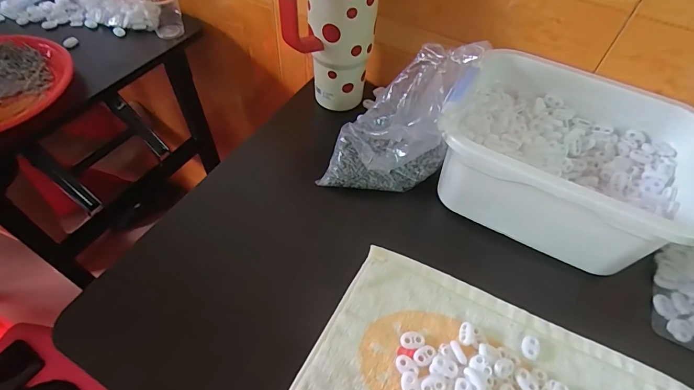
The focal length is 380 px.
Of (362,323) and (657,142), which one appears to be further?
(657,142)

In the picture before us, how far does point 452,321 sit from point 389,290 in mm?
67

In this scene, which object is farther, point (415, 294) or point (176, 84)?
point (176, 84)

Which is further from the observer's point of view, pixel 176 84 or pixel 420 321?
pixel 176 84

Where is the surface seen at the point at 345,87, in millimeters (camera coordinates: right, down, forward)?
(-2, -148, 519)

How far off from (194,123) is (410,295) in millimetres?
641

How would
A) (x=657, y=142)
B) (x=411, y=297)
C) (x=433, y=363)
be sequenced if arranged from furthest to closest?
(x=657, y=142), (x=411, y=297), (x=433, y=363)

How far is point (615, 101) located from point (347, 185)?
1.054ft

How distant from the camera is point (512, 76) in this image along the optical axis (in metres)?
0.457

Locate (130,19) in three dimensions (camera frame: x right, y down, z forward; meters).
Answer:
(-0.389, -0.316, 0.677)

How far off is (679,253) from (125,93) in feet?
3.727

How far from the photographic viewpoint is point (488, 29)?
0.454 meters

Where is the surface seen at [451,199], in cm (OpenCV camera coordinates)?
(12.2, 0.6, 44.0)

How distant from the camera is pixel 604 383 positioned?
338 mm

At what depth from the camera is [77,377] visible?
72.9cm

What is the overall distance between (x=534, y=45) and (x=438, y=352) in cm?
35.8

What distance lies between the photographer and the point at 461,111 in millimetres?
424

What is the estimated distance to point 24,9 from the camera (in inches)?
27.08

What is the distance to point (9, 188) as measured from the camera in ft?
2.957

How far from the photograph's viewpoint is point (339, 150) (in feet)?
1.514

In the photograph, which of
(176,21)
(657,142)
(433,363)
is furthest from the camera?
(176,21)

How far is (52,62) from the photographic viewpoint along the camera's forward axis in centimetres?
58.4

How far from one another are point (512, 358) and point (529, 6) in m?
0.368
